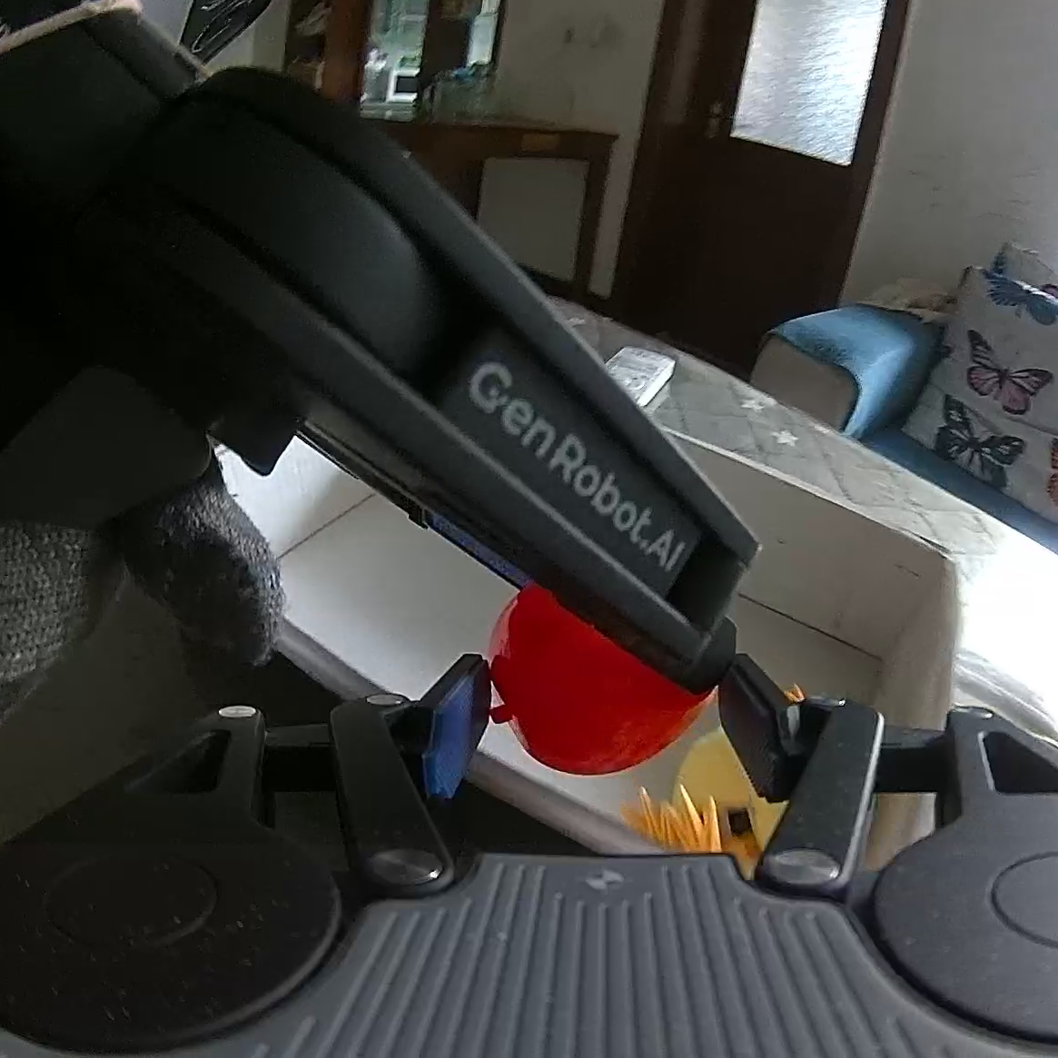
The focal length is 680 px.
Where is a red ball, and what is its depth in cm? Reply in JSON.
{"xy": [586, 707], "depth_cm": 13.8}
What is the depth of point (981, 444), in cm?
125.9
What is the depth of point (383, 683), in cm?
23.9
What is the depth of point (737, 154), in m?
2.08
